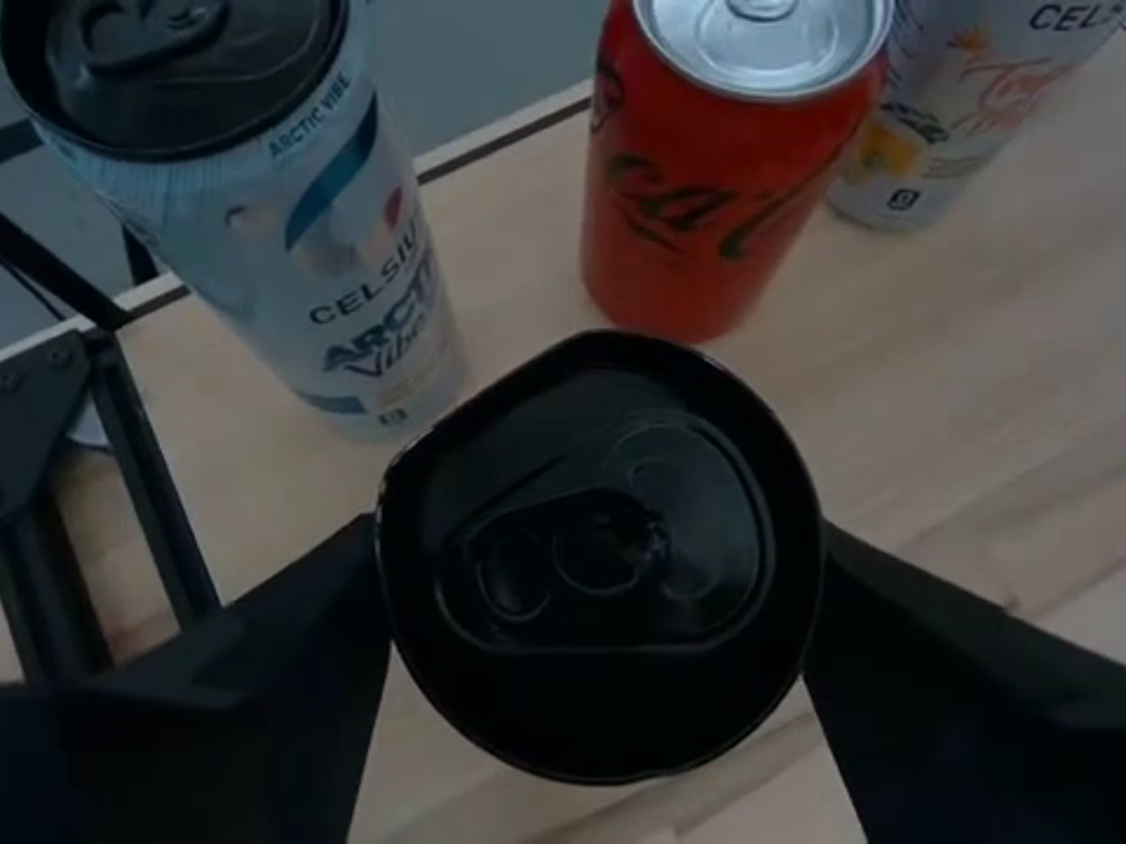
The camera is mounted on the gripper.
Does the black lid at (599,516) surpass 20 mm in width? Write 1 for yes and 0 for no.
1
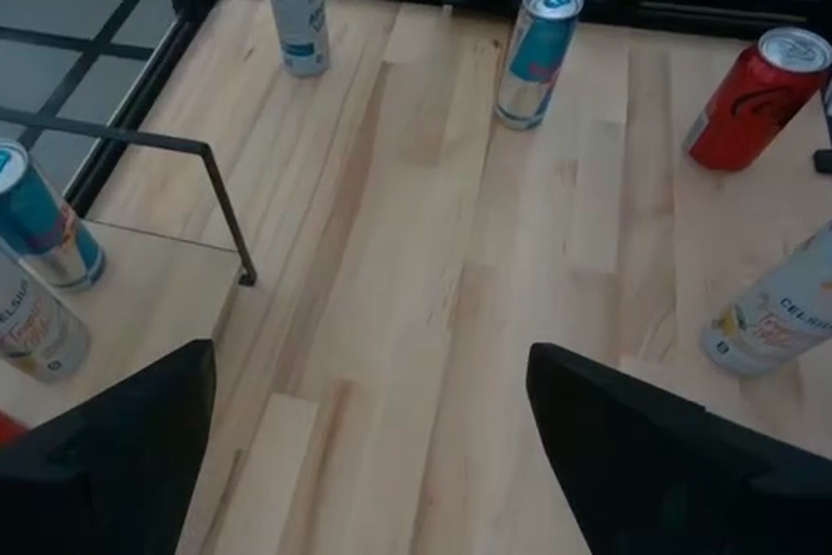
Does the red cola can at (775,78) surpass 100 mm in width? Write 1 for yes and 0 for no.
0
